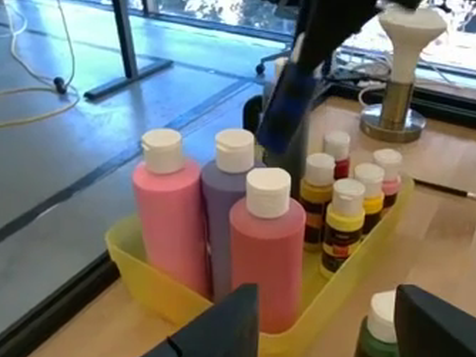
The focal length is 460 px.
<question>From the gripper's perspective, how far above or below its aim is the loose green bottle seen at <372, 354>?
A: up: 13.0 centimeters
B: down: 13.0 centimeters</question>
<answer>B</answer>
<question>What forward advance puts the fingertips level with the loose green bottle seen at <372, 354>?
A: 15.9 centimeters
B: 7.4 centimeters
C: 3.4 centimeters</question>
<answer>A</answer>
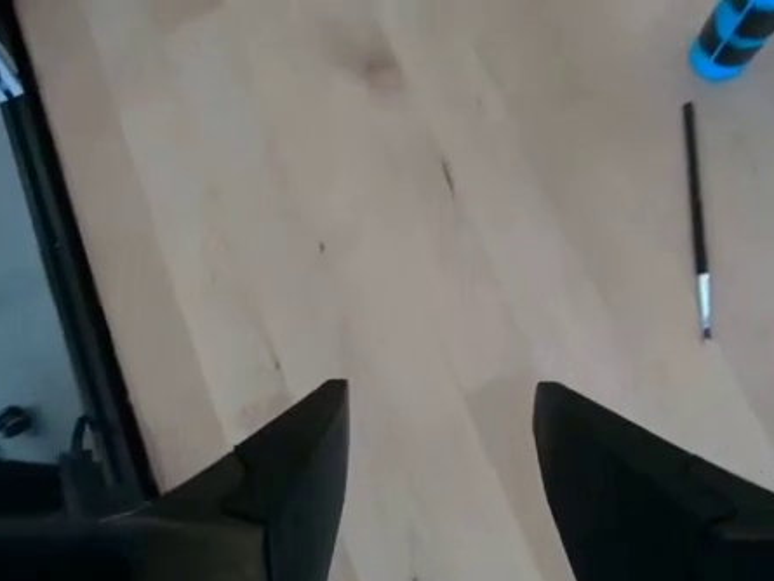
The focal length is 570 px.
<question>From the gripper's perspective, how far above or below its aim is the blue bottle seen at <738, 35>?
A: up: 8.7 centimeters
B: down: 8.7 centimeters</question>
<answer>A</answer>
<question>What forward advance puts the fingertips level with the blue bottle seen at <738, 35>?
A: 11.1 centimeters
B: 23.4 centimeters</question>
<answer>B</answer>
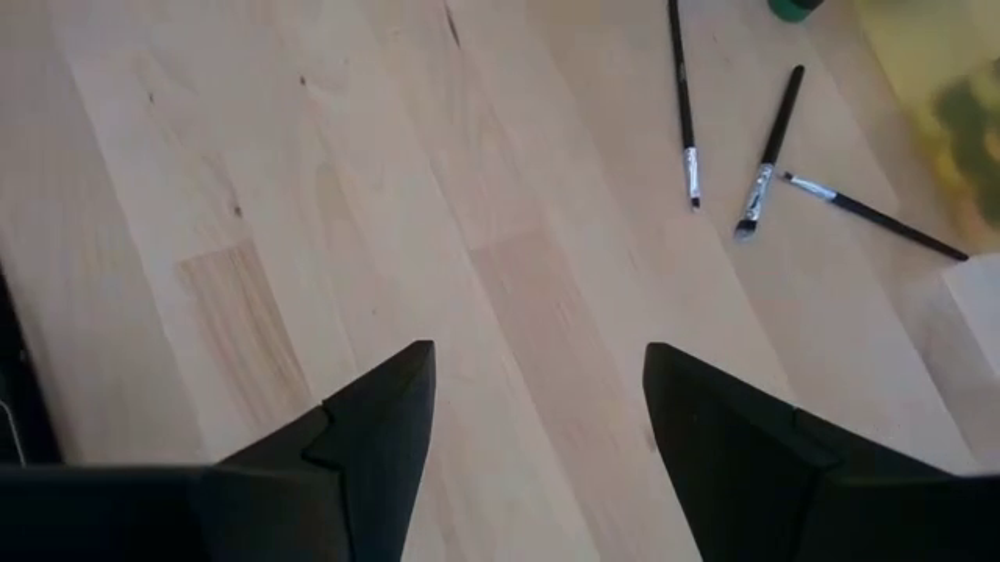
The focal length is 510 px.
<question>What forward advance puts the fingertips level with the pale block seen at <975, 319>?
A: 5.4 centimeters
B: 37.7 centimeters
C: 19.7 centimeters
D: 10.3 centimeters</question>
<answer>C</answer>
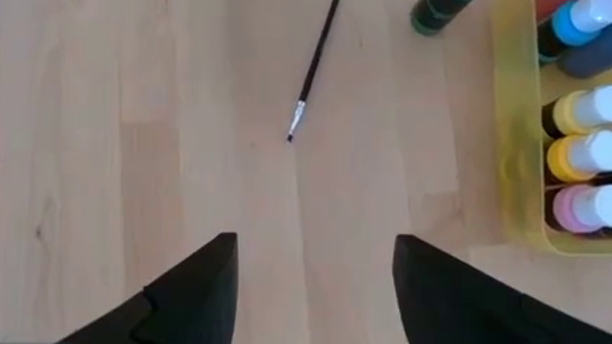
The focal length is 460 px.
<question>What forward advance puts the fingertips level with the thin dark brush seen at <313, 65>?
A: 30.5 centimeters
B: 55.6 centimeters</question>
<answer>A</answer>
